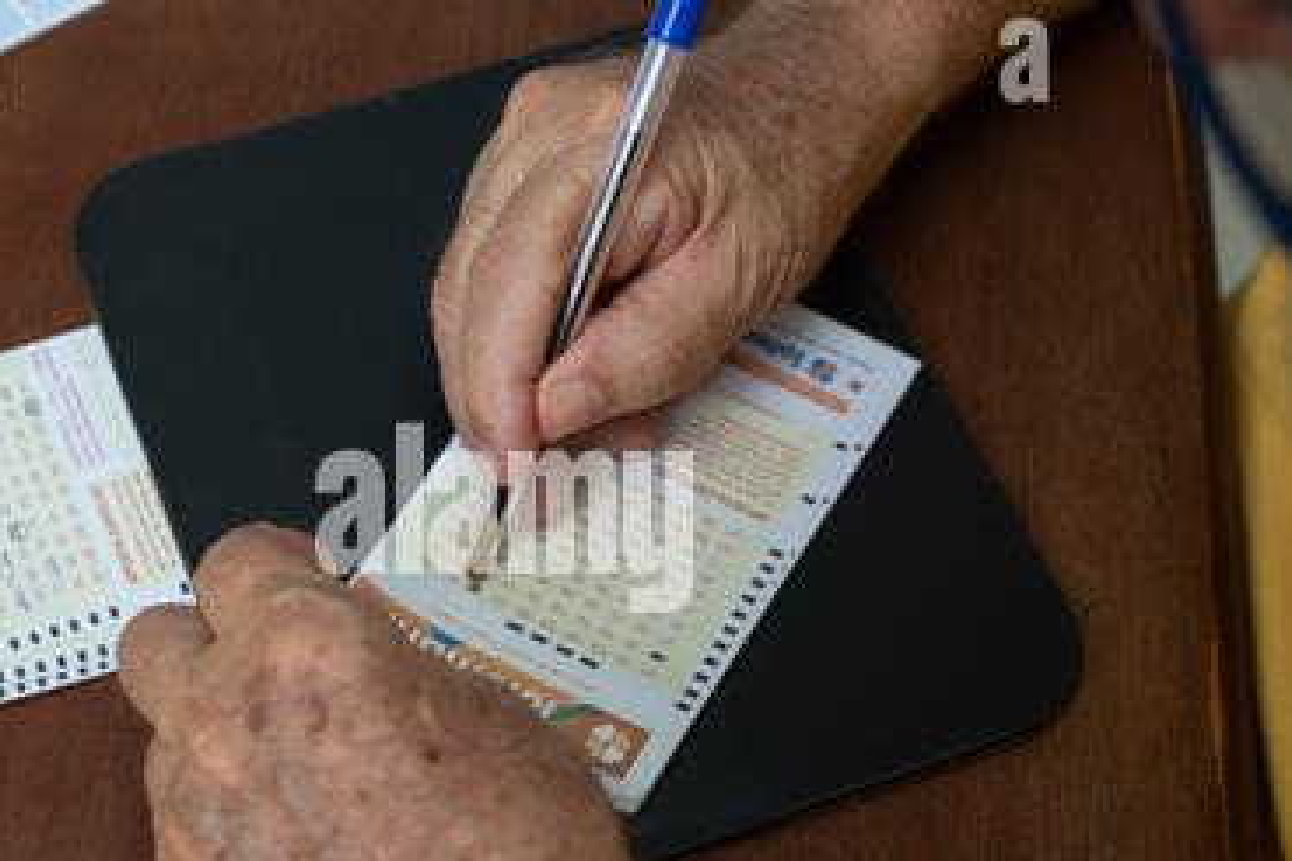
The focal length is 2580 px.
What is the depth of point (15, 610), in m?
0.561
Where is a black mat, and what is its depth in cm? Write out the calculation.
Pixel: (344, 355)
Opposite edges: (99, 194), (1045, 719)
Span in the image = sqrt((1045 - 99)^2 + (719 - 194)^2) = 1082 px
True span: about 24.3 cm
Distance from the camera = focal length * true span / span in the image = 2580 * 24.3 / 1082 = 57.9 cm
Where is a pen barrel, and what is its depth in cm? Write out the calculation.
Pixel: (617, 187)
Opposite edges: (551, 362), (667, 43)
Span in the image = sqrt((667 - 551)^2 + (362 - 43)^2) = 339 px
True span: about 7.2 cm
Distance from the camera = focal length * true span / span in the image = 2580 * 7.2 / 339 = 54.8 cm
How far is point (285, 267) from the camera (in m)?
0.601
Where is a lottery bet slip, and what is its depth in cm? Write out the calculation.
Pixel: (603, 582)
Opposite edges: (456, 666), (912, 358)
Span in the image = sqrt((912 - 456)^2 + (666 - 358)^2) = 550 px
True span: about 12.0 cm
Distance from the camera = focal length * true span / span in the image = 2580 * 12.0 / 550 = 56.3 cm
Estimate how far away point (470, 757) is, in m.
0.487
